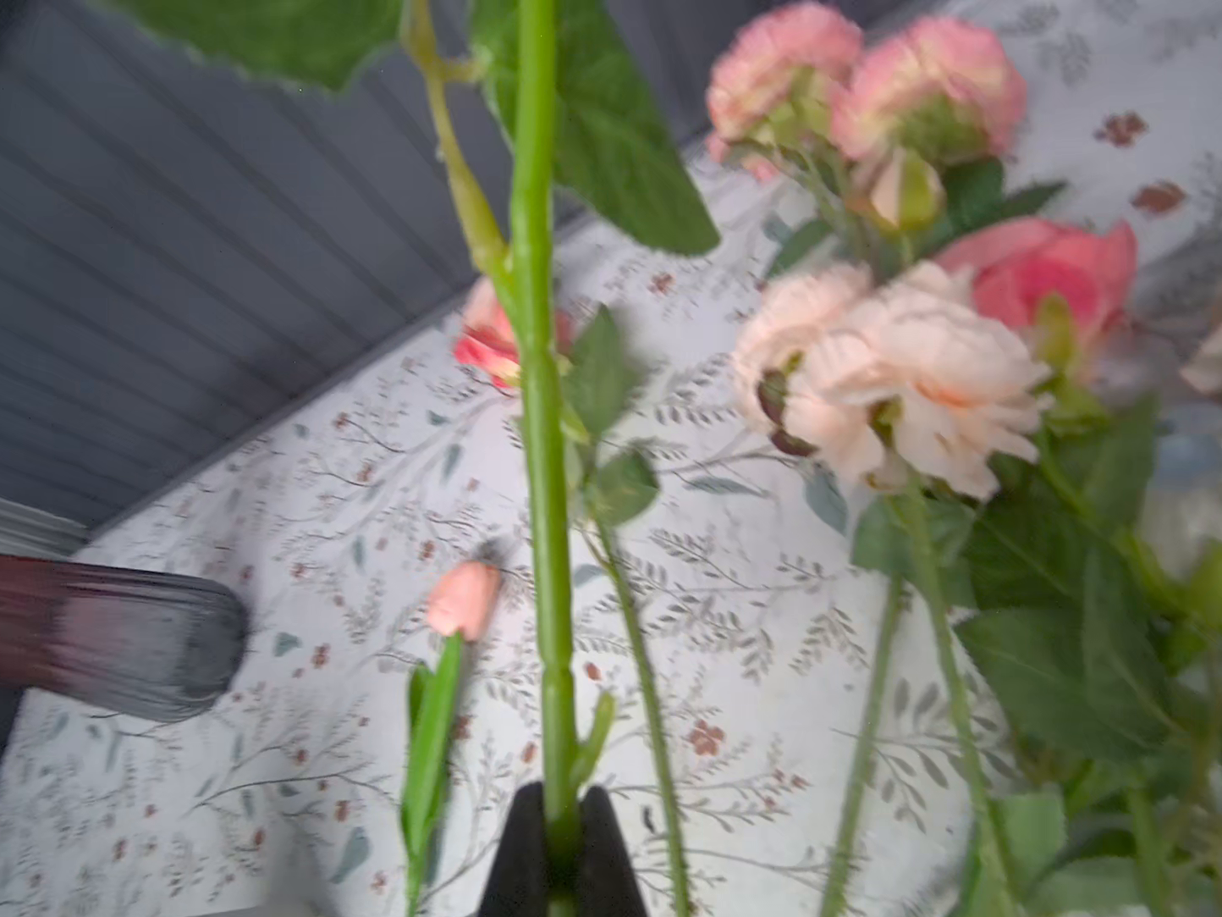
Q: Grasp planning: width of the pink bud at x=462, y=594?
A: 0.035 m
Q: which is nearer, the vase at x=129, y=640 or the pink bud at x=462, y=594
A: The pink bud
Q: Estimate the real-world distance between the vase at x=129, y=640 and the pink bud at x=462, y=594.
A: 0.252 m
